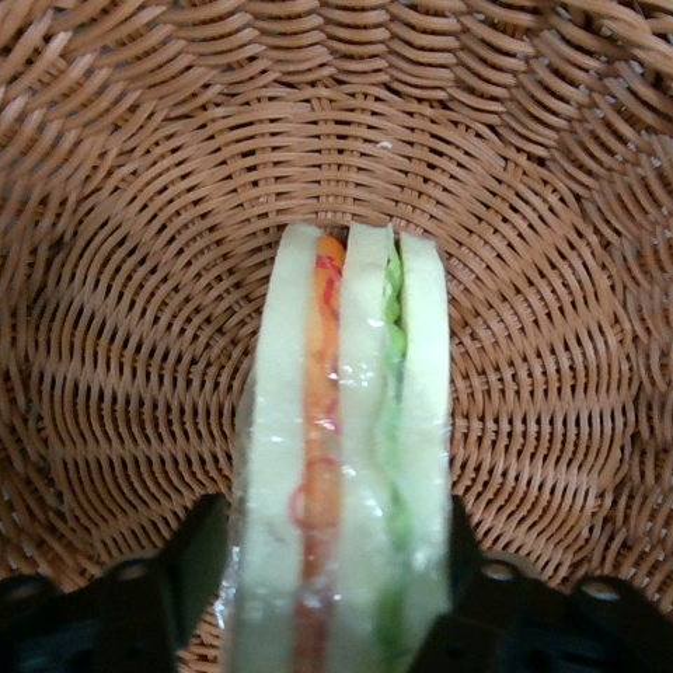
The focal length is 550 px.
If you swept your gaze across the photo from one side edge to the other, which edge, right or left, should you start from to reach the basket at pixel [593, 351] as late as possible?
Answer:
Left.
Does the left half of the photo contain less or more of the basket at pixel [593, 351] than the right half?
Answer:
Less.
